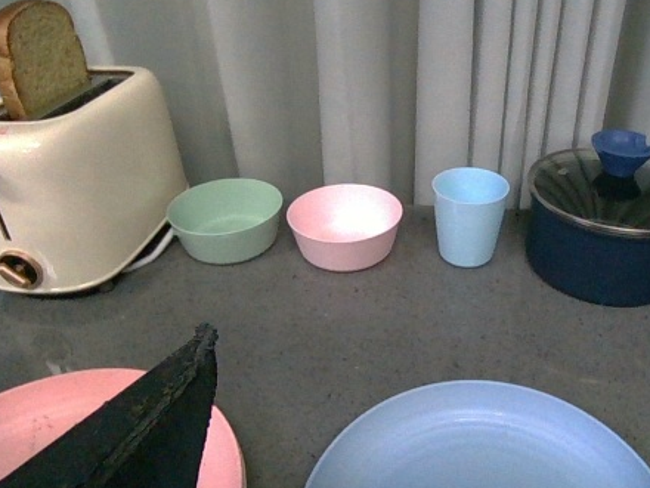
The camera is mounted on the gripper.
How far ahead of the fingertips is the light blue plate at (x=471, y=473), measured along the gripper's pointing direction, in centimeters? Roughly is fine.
Still 17 cm.

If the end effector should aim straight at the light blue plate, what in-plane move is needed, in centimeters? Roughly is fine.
The offset is 3 cm right and 27 cm down.

